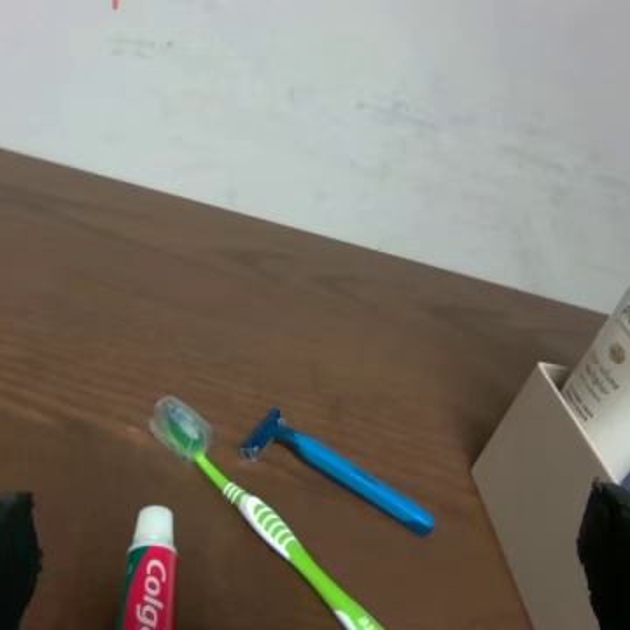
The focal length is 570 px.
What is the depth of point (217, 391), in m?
0.370
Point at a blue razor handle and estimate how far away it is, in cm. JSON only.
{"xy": [319, 455], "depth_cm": 32.6}
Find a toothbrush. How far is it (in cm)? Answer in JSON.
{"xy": [179, 427], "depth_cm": 31.5}
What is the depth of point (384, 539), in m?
0.306
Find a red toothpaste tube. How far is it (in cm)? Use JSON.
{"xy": [151, 557], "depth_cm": 23.9}
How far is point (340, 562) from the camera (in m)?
0.287
